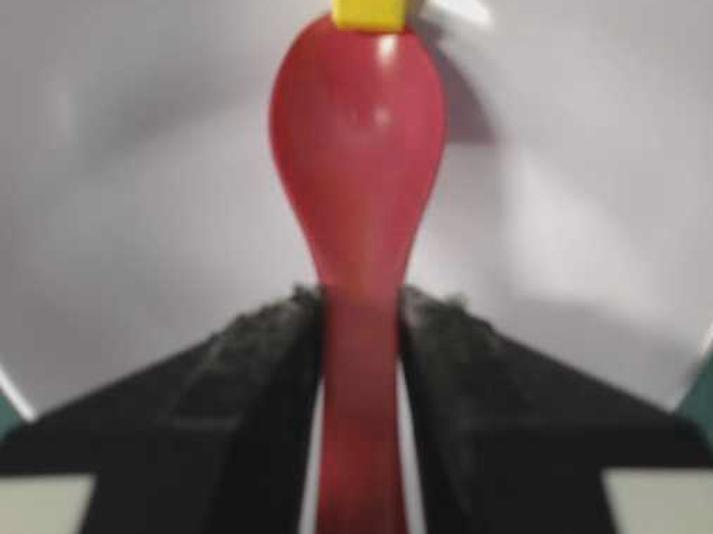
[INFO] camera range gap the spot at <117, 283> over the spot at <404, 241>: 0.03 meters
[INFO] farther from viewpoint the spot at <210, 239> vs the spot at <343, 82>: the spot at <210, 239>
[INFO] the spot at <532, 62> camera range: 0.20 meters
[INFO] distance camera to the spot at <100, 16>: 0.19 meters
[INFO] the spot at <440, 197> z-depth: 0.22 meters
